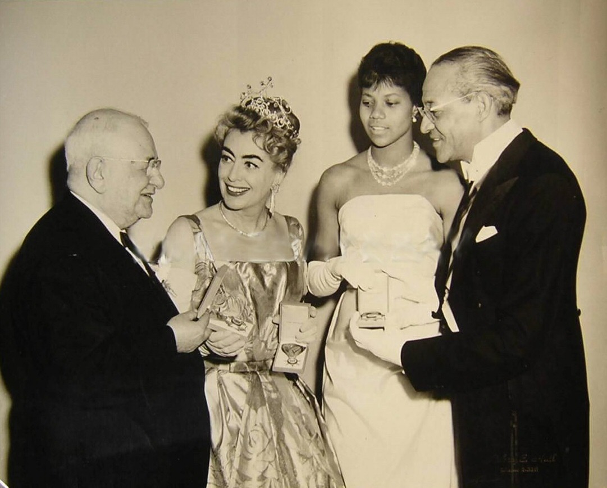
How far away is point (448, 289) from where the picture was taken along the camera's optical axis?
1.85m

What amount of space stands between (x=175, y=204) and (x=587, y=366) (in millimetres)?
1497

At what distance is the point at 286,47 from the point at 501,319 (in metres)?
1.16

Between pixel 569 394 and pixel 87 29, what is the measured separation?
6.38 ft

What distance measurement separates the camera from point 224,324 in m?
1.96

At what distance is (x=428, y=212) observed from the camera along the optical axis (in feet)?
6.40

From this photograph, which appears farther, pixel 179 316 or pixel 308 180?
pixel 308 180

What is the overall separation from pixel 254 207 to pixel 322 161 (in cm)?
34

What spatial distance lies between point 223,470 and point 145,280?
64cm

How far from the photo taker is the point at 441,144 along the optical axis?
6.21 ft

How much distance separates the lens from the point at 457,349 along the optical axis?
1.75 metres

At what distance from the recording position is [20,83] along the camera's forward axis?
2166 millimetres

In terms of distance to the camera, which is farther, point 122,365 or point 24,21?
point 24,21

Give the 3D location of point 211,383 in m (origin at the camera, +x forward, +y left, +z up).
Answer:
(1.98, 0.29, -0.44)

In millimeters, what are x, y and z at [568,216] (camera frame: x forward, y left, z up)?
(1690, -712, 75)

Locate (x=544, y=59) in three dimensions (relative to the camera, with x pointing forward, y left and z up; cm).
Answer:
(205, -79, 60)

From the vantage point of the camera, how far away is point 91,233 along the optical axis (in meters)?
1.72

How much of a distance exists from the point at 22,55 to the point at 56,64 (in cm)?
12

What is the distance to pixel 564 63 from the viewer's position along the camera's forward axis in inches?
80.4

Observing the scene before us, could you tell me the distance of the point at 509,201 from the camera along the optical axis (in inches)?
67.7
